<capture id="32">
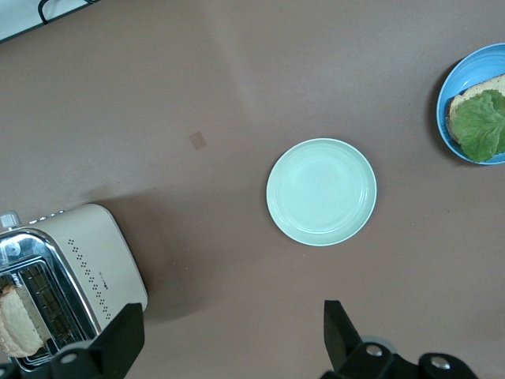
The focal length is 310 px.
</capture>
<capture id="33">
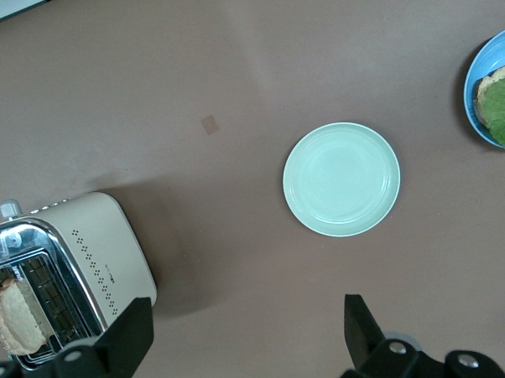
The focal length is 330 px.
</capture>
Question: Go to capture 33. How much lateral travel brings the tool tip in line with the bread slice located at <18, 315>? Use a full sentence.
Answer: With respect to the gripper tips, the lateral displacement of the bread slice located at <18, 315> is 323mm to the left.

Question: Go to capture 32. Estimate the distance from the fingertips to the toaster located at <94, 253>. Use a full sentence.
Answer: Measured from the fingertips, the toaster located at <94, 253> is 421mm away.

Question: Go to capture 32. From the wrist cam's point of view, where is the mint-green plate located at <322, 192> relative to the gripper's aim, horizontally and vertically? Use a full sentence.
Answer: To aim the arm at the mint-green plate located at <322, 192>, jog it 135mm to the right and 28mm up.

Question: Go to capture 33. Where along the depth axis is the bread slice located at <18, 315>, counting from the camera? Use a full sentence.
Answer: The z-distance from the camera to the bread slice located at <18, 315> is 426mm.

